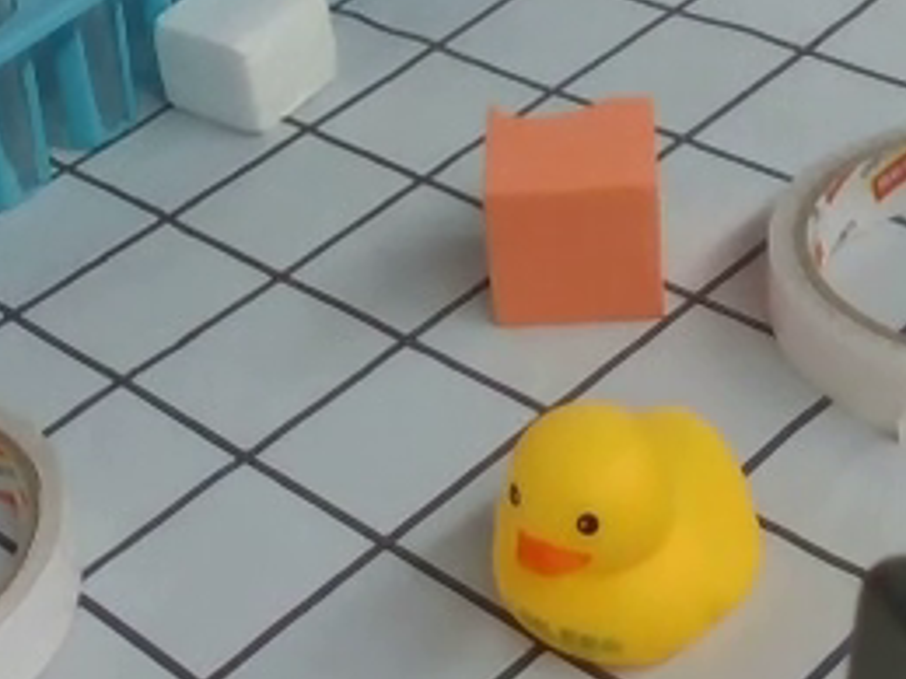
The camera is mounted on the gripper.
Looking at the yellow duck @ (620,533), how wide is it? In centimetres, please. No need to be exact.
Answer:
5 centimetres
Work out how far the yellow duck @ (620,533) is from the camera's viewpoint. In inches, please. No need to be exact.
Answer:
15 inches
